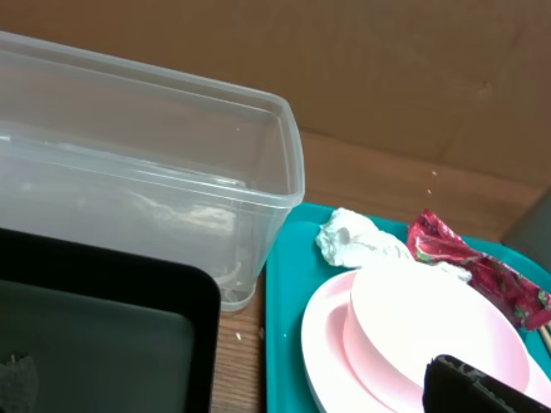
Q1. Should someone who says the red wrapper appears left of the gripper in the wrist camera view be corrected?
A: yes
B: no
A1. A

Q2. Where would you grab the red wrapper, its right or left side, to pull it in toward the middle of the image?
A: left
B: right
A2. A

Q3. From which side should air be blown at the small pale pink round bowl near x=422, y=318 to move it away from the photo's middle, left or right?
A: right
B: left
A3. B

